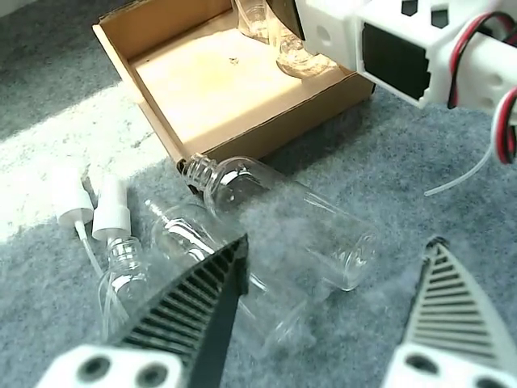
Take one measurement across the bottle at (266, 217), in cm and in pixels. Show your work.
Physical span ~ 12.2 cm
Edge pixels: (184, 168), (364, 275)
Span in pixels = sqrt((364 - 184)**2 + (275 - 168)**2) = 209 px
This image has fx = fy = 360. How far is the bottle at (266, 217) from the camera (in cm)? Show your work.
Depth = focal length * physical span / span in pixels = 360 * 12.2 / 209 = 21.0 cm
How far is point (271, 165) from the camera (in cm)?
25.2
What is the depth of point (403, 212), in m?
0.228
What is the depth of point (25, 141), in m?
0.284
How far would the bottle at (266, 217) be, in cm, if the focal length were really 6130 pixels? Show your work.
Depth = focal length * physical span / span in pixels = 6130 * 12.2 / 209 = 357.8 cm
